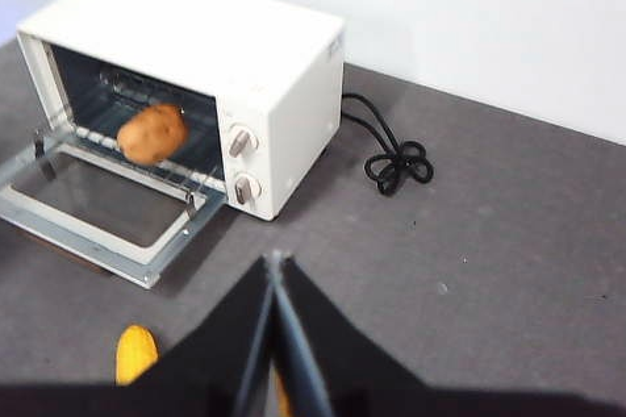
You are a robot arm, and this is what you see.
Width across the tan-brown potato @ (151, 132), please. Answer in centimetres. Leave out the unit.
8.4
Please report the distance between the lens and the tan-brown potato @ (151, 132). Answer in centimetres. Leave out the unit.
69.2
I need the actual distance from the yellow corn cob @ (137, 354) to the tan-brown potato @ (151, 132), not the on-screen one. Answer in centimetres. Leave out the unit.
24.7
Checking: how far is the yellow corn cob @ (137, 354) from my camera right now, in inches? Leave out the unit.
23.4
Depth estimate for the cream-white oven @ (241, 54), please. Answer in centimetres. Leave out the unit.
67.6
